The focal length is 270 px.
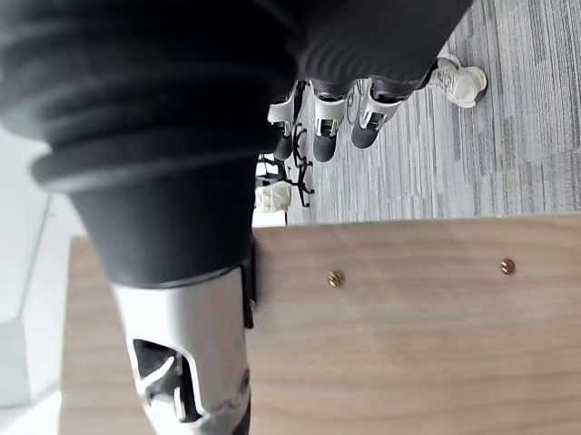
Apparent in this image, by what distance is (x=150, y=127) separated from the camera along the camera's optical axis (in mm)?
47

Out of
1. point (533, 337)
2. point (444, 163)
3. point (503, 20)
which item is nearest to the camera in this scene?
point (533, 337)

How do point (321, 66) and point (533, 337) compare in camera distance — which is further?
point (533, 337)

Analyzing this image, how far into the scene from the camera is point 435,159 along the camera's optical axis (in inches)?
39.83

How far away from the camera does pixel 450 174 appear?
3.117 feet

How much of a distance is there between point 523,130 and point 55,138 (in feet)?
3.179

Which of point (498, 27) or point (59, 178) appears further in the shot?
point (498, 27)

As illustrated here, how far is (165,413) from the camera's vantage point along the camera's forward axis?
6.5 centimetres

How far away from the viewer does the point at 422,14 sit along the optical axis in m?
0.063

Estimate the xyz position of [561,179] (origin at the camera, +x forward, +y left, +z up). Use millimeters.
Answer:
(627, -653, 113)

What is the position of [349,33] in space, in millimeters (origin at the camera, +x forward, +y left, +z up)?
(64, -15, 46)

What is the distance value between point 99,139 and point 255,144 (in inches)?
1.10

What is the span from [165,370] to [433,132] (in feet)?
3.874

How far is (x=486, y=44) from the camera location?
782 mm

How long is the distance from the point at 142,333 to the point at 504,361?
0.165 metres

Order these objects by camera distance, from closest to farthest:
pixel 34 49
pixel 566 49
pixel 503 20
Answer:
pixel 34 49 → pixel 566 49 → pixel 503 20

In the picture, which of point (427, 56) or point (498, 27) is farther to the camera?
point (498, 27)

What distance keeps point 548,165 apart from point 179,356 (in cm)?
91.1

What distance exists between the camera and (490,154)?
80.2 cm

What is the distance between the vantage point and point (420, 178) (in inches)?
43.19

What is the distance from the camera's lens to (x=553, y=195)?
0.648 meters

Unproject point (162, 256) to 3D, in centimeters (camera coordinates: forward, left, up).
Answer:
(5.5, 2.4, -0.6)

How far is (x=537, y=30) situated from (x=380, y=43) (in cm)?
93.9
